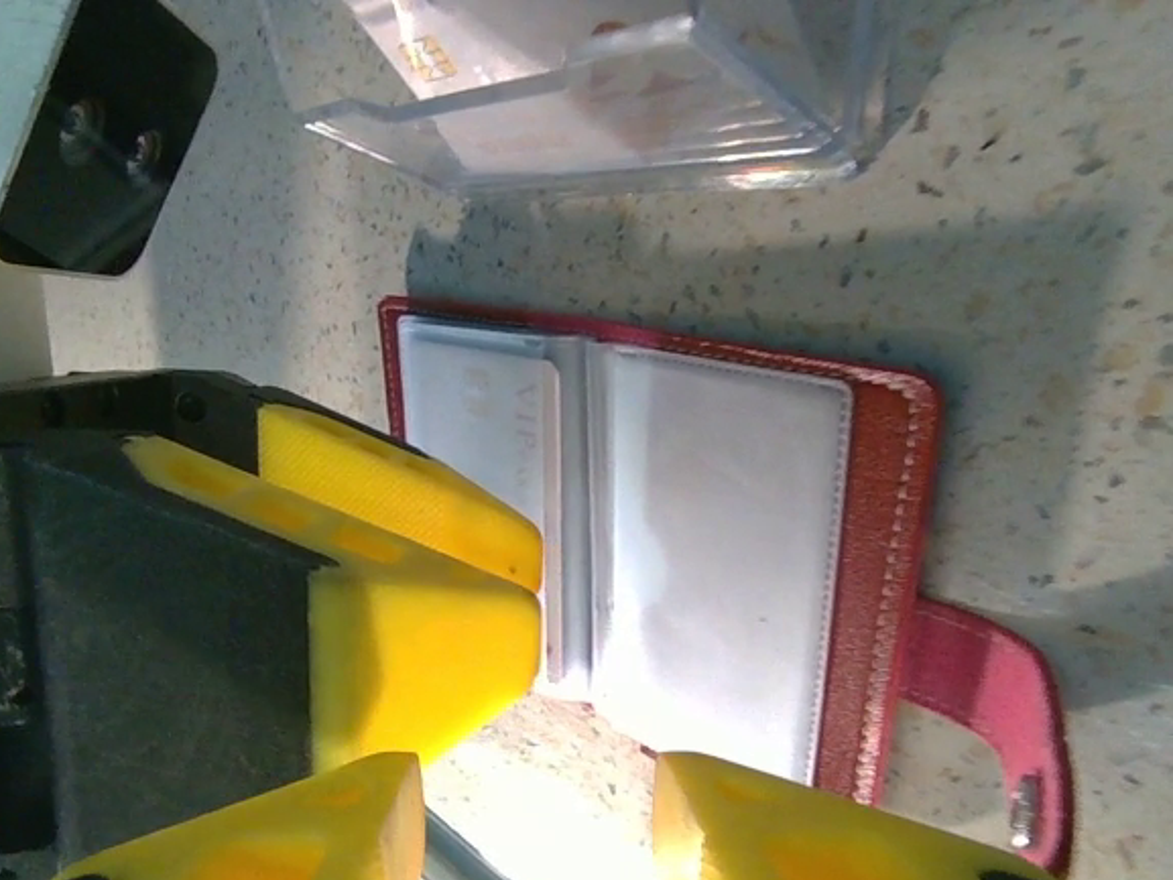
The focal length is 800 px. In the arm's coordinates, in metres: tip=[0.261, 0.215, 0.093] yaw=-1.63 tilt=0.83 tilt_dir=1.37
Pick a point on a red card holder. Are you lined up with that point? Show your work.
Red card holder: at (925, 651)
Where the gripper would land if lowered straight down: (847, 587)
Offset right in the picture ≈ 0.014 m
Offset up in the picture ≈ -0.009 m
Picture right, in the arm's axes = (cos(yaw), sin(yaw)) = (cos(-1.63), sin(-1.63)) = (-0.059, -0.998)
Picture up, in the arm's axes = (-sin(yaw), cos(yaw)) = (0.998, -0.059)
Move = offset right × picture right + offset up × picture up = 0.014 × (-0.059, -0.998) + (-0.009) × (0.998, -0.059) = (-0.010, -0.013) m
Goal = tip + move = (0.261, 0.215) + (-0.010, -0.013) = (0.251, 0.202) m
Distance to move = √((-0.010)² + (-0.013)²) = 0.016 m
Lined up (within 0.02 m)? 0.016 < 0.02, so yes
